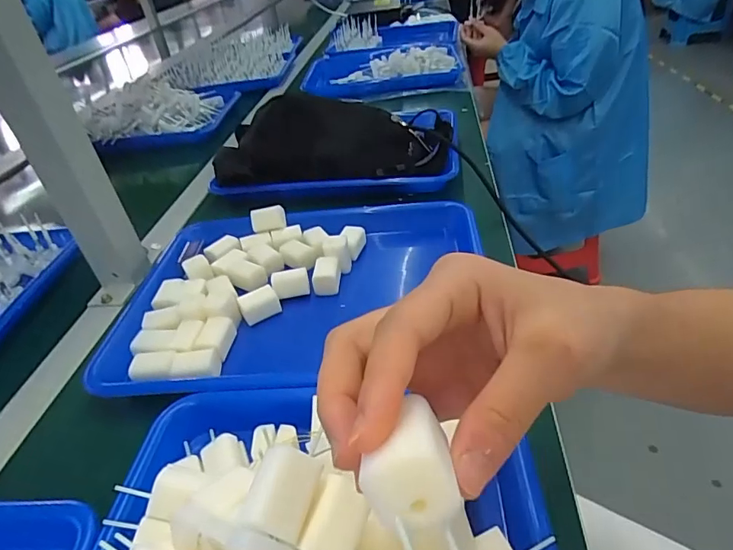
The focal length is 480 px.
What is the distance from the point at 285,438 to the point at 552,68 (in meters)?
1.132

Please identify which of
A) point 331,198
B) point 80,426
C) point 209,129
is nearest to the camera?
point 80,426

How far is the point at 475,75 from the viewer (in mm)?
1371

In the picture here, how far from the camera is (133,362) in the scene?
38.9cm

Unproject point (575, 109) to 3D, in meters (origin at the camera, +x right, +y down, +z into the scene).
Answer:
(0.501, -0.397, 1.143)

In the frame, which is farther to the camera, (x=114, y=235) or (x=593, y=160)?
(x=593, y=160)

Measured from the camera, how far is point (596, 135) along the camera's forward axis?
1192 millimetres

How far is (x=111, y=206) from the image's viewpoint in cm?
48.2

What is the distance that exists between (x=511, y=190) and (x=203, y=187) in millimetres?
907

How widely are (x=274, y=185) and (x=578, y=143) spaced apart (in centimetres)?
90.5

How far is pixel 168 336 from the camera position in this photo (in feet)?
1.337

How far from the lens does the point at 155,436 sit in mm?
326

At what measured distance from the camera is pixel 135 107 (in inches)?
34.92

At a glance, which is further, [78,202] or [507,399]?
[78,202]

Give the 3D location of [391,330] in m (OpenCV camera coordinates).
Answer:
(0.008, 0.018, 0.154)

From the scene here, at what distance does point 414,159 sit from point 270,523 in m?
0.528

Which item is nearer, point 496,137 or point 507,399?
point 507,399

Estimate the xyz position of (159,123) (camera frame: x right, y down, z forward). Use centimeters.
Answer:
(-37.9, -27.7, 87.3)

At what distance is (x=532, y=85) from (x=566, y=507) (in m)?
1.102

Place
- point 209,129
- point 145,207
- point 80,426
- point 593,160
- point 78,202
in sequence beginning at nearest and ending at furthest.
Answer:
point 80,426 < point 78,202 < point 209,129 < point 145,207 < point 593,160

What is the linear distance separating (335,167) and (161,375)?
1.105 ft

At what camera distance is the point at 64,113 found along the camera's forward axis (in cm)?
42.1

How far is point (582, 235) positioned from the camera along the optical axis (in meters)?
1.378
